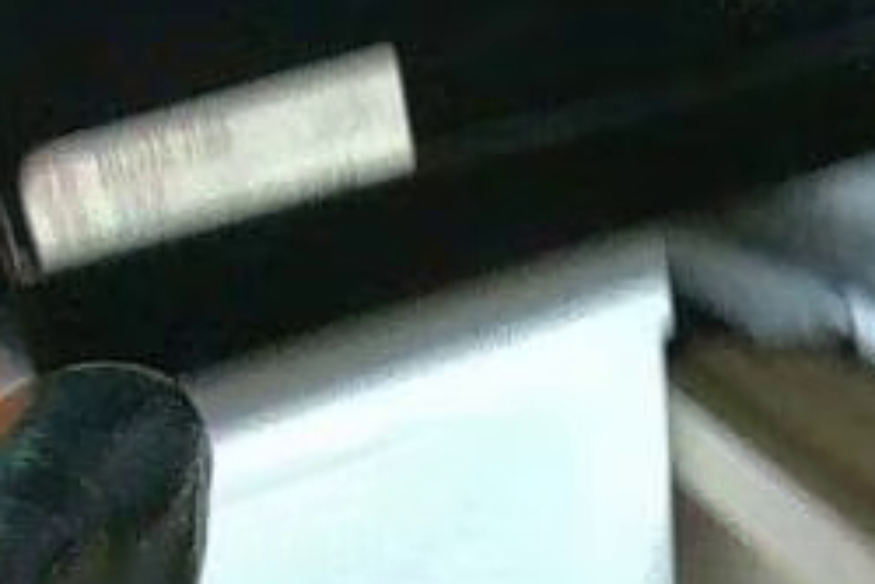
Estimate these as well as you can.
> Could you estimate how far the white label is from the camera? Use a full sentence.
The camera's distance to the white label comes out to 267 millimeters.
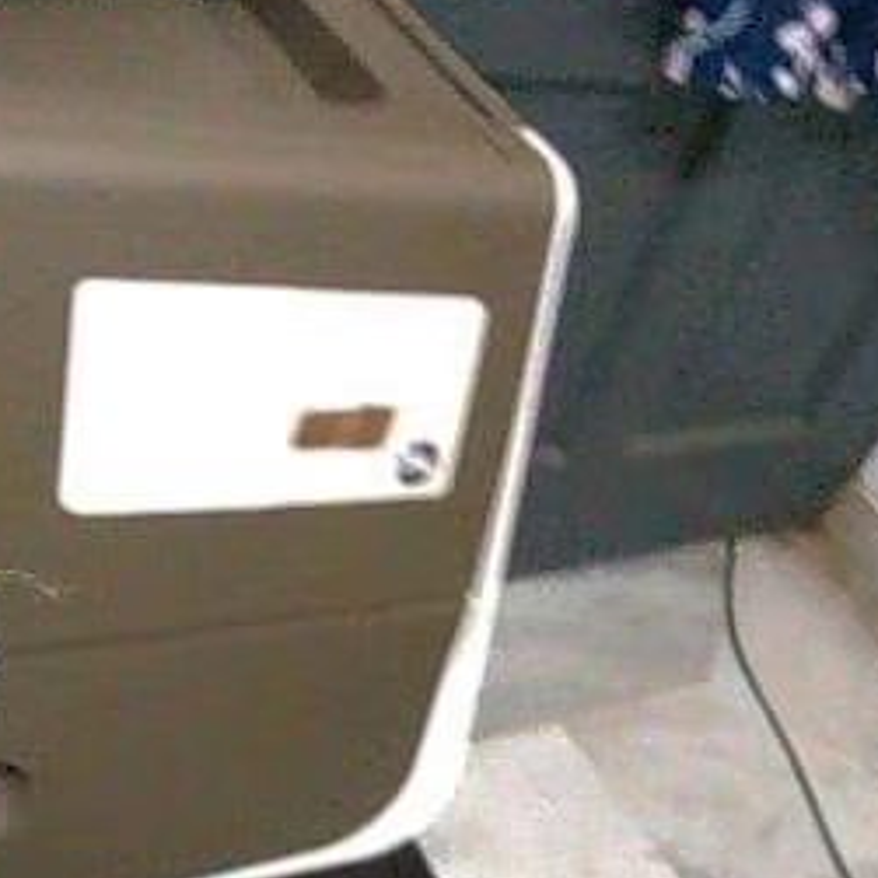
> Could you estimate how far the white label is from the camera? Use a full sentence.
The camera's distance to the white label comes out to 304 millimeters.
